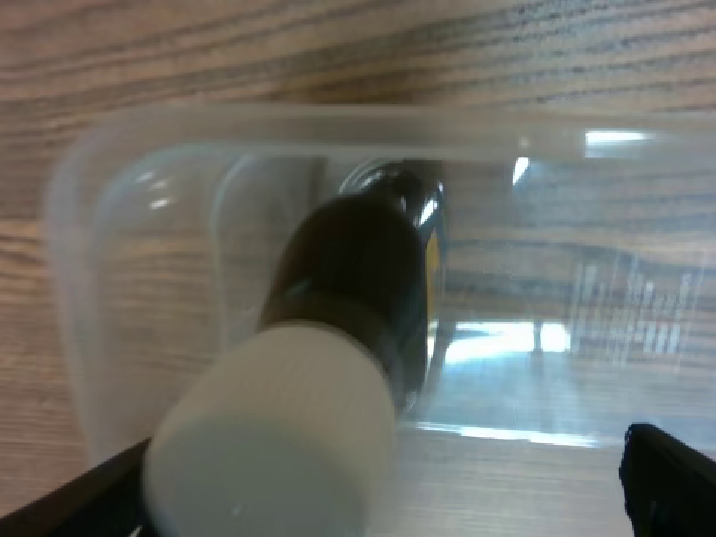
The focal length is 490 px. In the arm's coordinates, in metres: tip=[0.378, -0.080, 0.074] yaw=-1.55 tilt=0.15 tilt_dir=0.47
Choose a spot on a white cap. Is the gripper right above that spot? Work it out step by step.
White cap: at (273, 445)
Where the gripper would land: (432, 294)
Gap right in the image ≈ -0.015 m
Gap up in the image ≈ 0.023 m, ignoring height (the point only appears below the landing spot because of the viewpoint)
Image right, in the arm's axes = (cos(yaw), sin(yaw)) = (cos(-1.55), sin(-1.55)) = (0.021, -1.000)
Image up, in the arm's axes = (-sin(yaw), cos(yaw)) = (1.000, 0.021)
Move = gap right × image right + gap up × image up = -0.015 × (0.021, -1.000) + 0.023 × (1.000, 0.021) = (0.023, 0.015) m
New position = tip + move = (0.378, -0.080) + (0.023, 0.015) = (0.401, -0.065) m
Length of the move = √(0.023² + 0.015²) = 0.027 m
Lined up (within 0.02 m)? 0.027 ≥ 0.02, so no
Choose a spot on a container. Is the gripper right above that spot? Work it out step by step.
Container: at (667, 297)
Where the gripper would land: (432, 294)
Gap right in the image ≈ 0.081 m
Gap up in the image ≈ 0.001 m
Image right, in the arm's axes = (cos(yaw), sin(yaw)) = (cos(-1.55), sin(-1.55)) = (0.021, -1.000)
Image up, in the arm's axes = (-sin(yaw), cos(yaw)) = (1.000, 0.021)
Move = gap right × image right + gap up × image up = 0.081 × (0.021, -1.000) + 0.001 × (1.000, 0.021) = (0.003, -0.081) m
New position = tip + move = (0.378, -0.080) + (0.003, -0.081) = (0.381, -0.161) m
Length of the move = √(0.003² + (-0.081)²) = 0.081 m
Lined up (within 0.02 m)? 0.081 ≥ 0.02, so no
